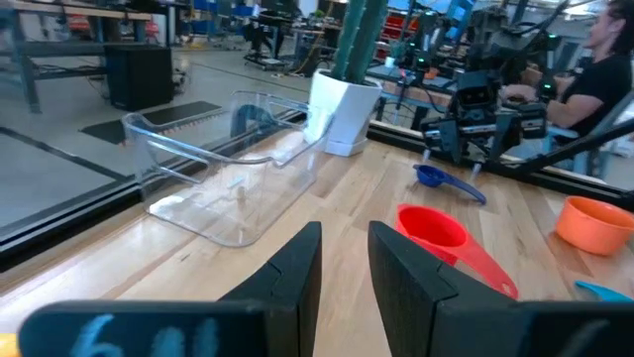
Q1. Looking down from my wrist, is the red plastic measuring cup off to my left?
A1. No.

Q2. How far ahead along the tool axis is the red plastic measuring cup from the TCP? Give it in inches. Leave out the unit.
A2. 9.9

